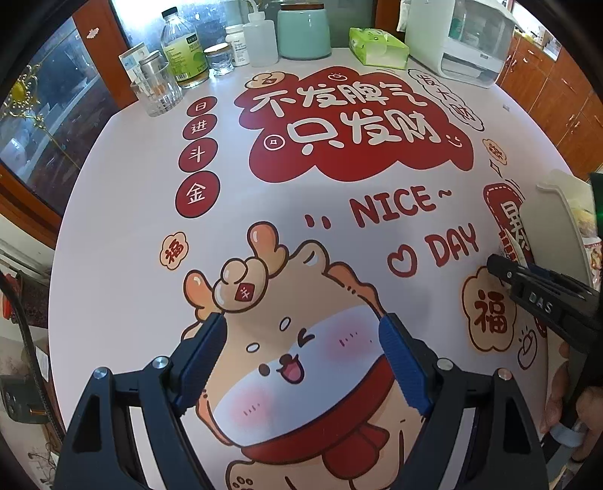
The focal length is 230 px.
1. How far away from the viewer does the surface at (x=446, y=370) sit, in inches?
2.5 inches
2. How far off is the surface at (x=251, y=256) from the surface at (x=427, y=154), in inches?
9.4 inches
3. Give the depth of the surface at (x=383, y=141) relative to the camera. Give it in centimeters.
24.2 centimeters
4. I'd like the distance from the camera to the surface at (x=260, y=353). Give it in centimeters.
16.7 centimeters
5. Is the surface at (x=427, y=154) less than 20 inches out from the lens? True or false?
true
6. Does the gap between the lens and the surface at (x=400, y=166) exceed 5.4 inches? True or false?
true
